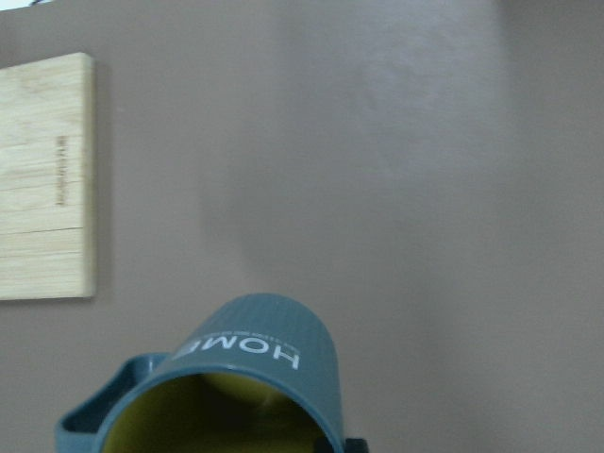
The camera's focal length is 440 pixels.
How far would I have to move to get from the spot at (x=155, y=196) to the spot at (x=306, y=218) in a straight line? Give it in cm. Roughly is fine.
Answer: 15 cm
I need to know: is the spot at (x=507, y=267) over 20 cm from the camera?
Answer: Yes
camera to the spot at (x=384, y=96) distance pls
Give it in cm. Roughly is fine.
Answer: 36 cm
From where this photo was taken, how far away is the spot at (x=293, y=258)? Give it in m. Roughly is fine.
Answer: 0.37 m
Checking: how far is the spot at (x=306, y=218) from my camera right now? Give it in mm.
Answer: 368 mm
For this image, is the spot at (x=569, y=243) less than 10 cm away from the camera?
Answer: No
